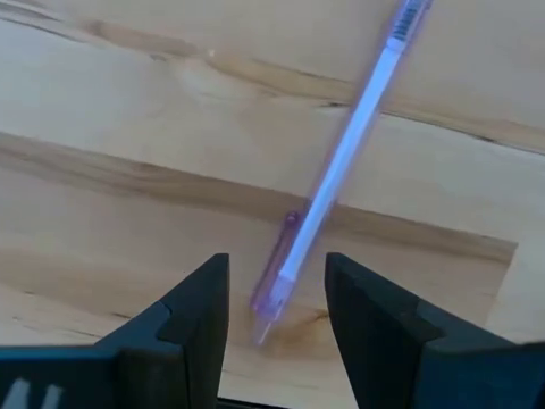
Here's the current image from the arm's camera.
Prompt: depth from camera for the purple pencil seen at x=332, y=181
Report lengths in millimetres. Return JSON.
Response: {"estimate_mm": 140}

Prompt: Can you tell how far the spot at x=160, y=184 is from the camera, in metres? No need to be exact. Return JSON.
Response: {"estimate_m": 0.13}

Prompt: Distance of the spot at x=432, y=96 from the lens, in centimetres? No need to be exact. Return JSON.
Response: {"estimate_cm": 14}

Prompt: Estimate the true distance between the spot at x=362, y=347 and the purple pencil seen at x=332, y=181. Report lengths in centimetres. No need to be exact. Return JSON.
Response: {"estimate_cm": 7}

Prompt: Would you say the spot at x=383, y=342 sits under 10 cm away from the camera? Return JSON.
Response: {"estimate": true}

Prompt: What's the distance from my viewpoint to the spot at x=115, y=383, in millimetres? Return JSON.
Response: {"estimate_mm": 35}

